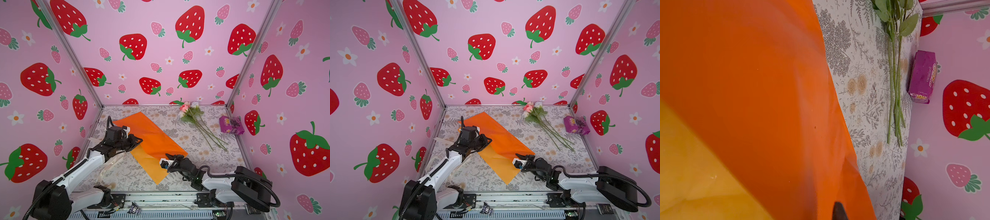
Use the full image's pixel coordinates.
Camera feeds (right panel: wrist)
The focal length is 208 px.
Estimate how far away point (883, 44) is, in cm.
49.9
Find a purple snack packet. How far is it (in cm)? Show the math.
Pixel: (922, 75)
Endpoints: (911, 74), (934, 79)
Size in pixels = √((934 - 911)² + (79 - 74)²) = 24 px
Real size ≈ 7.1 cm
Depth = focal length · real size / size in pixels = 208 · 7.1 / 24 = 61.5 cm
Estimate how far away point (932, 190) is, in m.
0.687
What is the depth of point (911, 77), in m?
0.644
